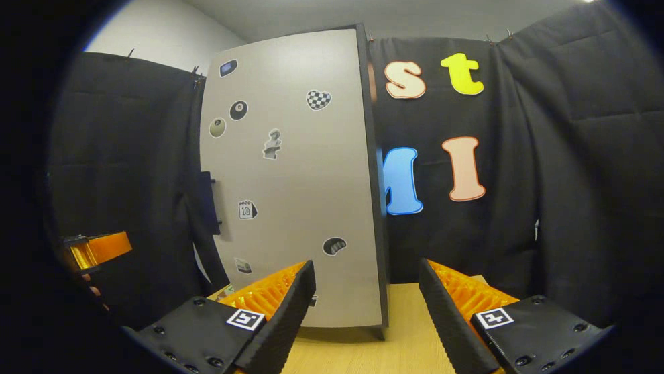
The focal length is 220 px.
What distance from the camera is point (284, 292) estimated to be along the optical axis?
0.356 ft

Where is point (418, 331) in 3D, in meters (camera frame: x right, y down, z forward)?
(0.232, 0.500, 0.465)

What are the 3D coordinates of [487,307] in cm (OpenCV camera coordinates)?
(7.2, 7.1, 6.8)

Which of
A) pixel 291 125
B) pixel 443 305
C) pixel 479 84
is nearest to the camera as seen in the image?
pixel 443 305

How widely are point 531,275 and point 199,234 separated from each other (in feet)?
5.228

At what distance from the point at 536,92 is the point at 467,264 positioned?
3.091ft

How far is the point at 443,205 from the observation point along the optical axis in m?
0.804

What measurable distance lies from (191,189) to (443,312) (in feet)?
3.819

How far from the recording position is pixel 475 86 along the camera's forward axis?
0.738 m

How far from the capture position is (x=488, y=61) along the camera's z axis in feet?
2.285

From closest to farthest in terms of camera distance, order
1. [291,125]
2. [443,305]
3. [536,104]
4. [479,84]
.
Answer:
[443,305], [291,125], [536,104], [479,84]

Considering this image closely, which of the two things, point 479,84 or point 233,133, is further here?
point 479,84

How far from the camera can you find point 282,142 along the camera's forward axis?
0.403 m

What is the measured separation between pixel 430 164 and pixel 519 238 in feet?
1.855

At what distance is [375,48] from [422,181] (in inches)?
30.61

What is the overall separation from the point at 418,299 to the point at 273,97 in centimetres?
83.0

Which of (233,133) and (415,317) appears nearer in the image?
(233,133)

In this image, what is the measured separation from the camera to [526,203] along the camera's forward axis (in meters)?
0.613

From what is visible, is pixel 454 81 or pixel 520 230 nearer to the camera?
pixel 520 230

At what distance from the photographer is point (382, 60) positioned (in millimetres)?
837

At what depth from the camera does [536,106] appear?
0.517 metres

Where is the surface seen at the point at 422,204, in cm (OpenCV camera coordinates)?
(37.0, 8.5, 82.1)

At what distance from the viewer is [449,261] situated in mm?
803
